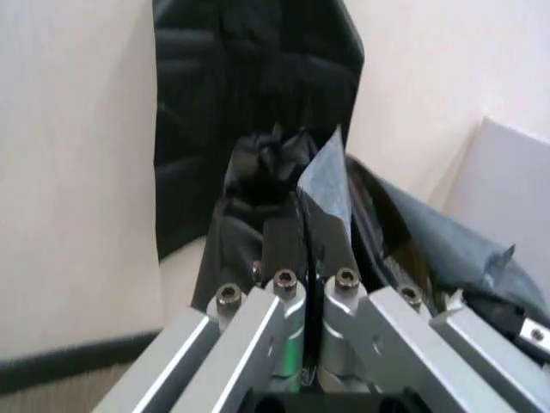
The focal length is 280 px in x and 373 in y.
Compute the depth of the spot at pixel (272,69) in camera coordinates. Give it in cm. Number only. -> 37.0
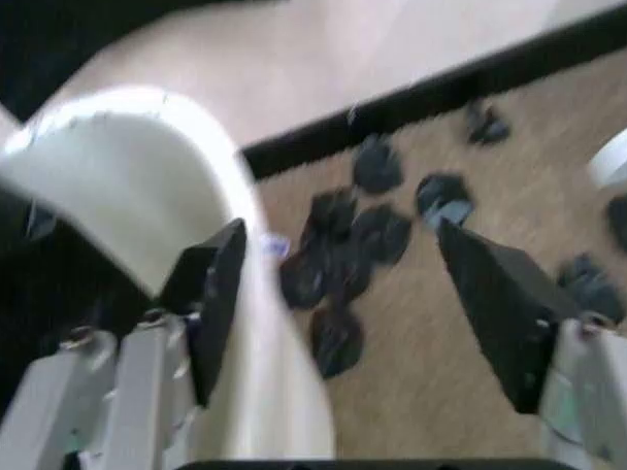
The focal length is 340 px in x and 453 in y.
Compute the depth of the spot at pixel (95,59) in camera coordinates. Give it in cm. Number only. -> 33.9
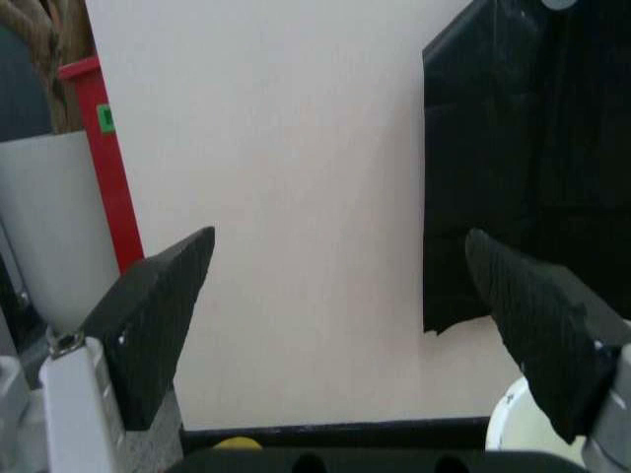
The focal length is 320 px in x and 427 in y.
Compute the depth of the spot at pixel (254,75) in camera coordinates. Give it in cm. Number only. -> 45.1
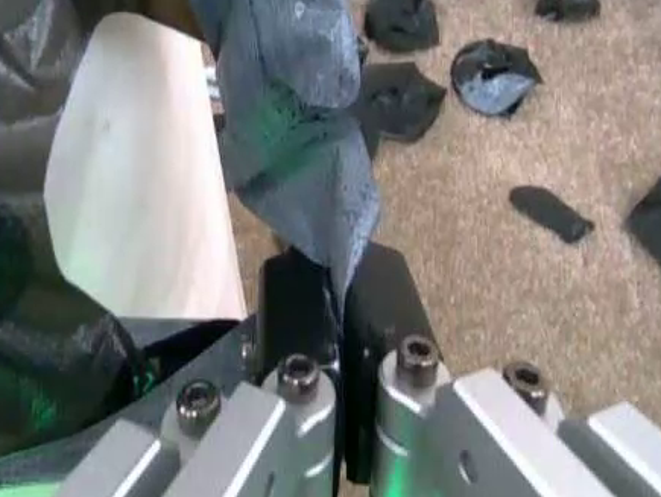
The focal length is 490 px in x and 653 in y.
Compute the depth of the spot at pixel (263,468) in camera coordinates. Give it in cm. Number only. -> 7.4
